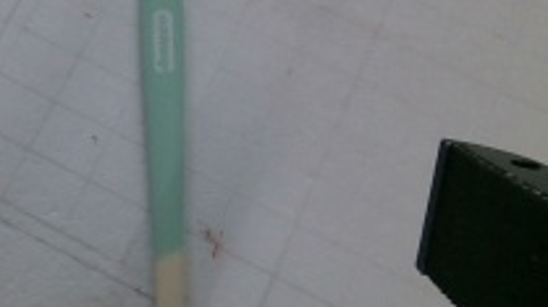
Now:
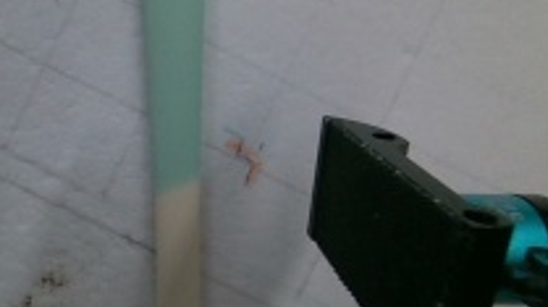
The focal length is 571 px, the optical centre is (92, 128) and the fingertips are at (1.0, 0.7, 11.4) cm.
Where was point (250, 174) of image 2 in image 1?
[215, 250]
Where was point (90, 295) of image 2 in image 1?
out of view
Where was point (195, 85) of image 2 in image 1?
[179, 193]
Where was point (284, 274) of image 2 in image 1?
out of view
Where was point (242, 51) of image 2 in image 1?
[208, 173]
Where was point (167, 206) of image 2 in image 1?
[162, 269]
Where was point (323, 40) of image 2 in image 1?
[258, 168]
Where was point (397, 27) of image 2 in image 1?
[302, 160]
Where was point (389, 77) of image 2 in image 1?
[299, 191]
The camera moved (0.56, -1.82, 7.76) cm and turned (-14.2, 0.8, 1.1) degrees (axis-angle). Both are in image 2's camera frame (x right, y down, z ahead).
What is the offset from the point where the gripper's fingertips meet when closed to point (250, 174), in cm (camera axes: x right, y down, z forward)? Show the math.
Same point in image 1: (215, 250)
Lens distortion: small
Without the rotation = (215, 250) rotated by (14.2, -0.8, -1.1) degrees = (205, 104)
Parallax in y = 104 - 174 = -70 px
Pixels from centre = 104 - 128 = -24 px
Depth = (focal length × move down - pixels from centre × move ahead) / parallax = (571 × (-1.82) - (-24) × 7.76) / (-70) = (-1039.22 - (-186.24)) / (-70) = -852.98 / (-70) = 12.2 cm
Right of the camera = (x - centre x) × depth / focal length = (250 - 92) × 12.2 / 571 = 3.4 cm
Down from the camera = (y - centre y) × depth / focal length = (174 - 128) × 12.2 / 571 = 1.0 cm
From the fingertips = (right, down, depth) - fingertips = (3.4, 1.0, 12.2) - (1.0, 0.7, 11.4) = (2.4, 0.3, 0.8) cm
Would the fingertips close on that exact spot? maybe
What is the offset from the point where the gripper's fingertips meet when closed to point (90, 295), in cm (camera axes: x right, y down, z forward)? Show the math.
Same point in image 1: out of view, so can't triangulate
Depth ≈ 12.5 cm
Right of the camera = (x - centre x) × depth / focal length = (90 - 92) × 12.5 / 571 = 0.0 cm
Down from the camera = (y - centre y) × depth / focal length = (295 - 128) × 12.5 / 571 = 3.7 cm
From the fingertips = (right, down, depth) - fingertips = (0.0, 3.7, 12.5) - (1.0, 0.7, 11.4) = (-1.0, 3.0, 1.1) cm
Would the fingertips close on that exact spot? no
